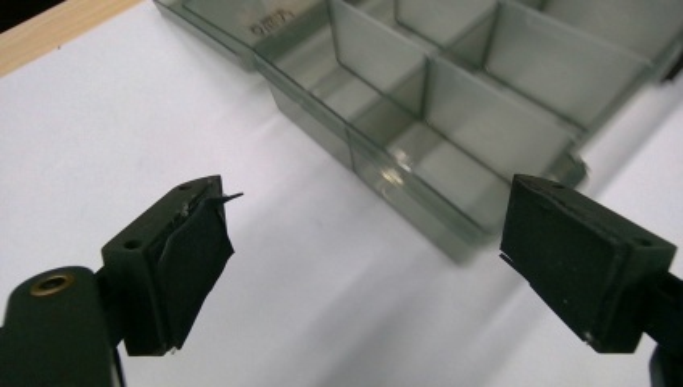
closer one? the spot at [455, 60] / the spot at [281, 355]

the spot at [281, 355]

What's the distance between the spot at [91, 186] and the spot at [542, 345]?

around 22.2 cm

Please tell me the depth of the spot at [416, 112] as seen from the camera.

around 16.9 cm

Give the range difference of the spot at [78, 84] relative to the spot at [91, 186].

around 4.0 cm

